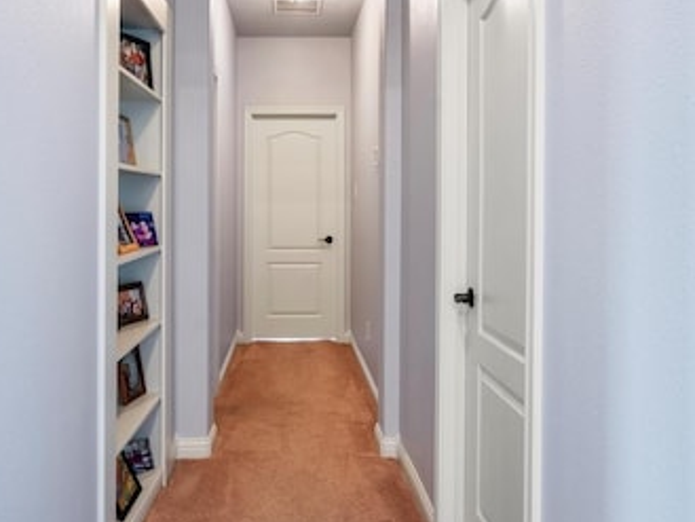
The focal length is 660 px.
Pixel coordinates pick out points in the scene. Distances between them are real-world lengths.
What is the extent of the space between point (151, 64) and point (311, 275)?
11.5 ft

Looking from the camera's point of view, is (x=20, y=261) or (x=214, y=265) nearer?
(x=20, y=261)

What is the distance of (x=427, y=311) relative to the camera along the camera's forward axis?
261cm

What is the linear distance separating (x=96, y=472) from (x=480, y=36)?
5.93 feet

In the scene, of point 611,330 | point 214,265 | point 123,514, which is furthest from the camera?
point 214,265

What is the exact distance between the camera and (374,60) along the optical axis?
14.2 feet

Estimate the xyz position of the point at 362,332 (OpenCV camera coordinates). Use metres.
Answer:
(0.10, 0.54, 5.17)

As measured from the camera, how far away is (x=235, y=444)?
3.45 m

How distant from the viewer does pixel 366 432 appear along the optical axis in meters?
3.71

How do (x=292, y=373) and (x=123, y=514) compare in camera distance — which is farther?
(x=292, y=373)

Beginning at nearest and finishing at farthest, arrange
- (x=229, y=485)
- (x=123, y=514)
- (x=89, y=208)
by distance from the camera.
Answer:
(x=89, y=208) < (x=123, y=514) < (x=229, y=485)

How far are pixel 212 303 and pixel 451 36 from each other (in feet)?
5.92

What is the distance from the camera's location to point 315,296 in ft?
20.1

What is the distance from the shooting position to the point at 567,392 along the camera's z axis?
53.9 inches

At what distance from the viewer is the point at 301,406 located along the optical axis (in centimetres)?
412

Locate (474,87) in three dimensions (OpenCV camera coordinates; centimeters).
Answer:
(42, -58, 223)

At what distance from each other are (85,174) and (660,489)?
151 cm

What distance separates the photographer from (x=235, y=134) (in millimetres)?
5504

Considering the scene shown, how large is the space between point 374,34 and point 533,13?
3.01 meters

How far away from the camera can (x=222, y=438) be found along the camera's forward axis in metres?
3.54

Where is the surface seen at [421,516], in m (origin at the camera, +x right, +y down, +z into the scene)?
(0.28, 0.99, 2.72)

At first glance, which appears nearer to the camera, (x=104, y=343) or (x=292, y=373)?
(x=104, y=343)

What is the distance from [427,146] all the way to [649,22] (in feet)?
5.10
